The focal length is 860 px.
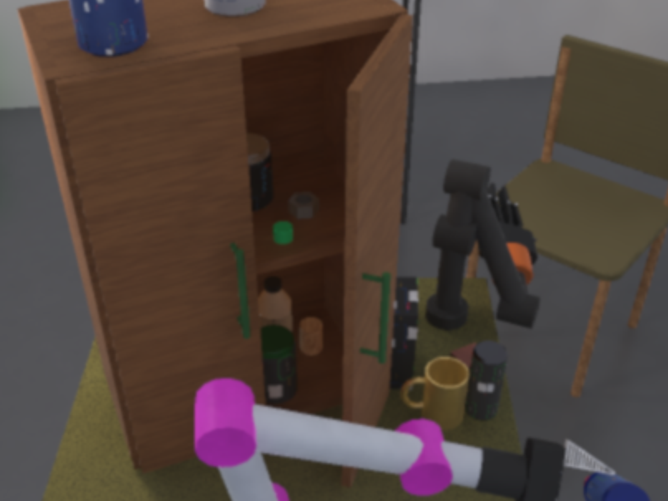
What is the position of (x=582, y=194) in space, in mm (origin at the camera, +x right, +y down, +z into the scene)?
(711, -159, 2509)

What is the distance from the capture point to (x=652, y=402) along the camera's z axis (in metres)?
2.49

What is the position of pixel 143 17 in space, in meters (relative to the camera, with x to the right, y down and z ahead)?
(-0.212, -0.258, 0.950)

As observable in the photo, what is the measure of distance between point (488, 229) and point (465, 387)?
28.0cm

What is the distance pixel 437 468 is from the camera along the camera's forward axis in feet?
3.40

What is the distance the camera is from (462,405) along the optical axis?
4.439 feet

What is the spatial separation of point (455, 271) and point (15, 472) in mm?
1438

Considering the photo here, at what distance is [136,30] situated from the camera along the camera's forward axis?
3.093 feet

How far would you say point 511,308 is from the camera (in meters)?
1.50

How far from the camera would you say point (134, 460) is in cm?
128.6

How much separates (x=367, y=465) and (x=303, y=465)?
12.96 inches

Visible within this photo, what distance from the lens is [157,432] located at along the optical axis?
125.1 cm

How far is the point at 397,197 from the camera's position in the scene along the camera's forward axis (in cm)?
116.6

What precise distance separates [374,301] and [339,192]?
0.721 ft

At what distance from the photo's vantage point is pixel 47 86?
2.977ft

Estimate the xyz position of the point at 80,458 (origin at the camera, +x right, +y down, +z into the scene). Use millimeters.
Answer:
(-399, 328, 1315)
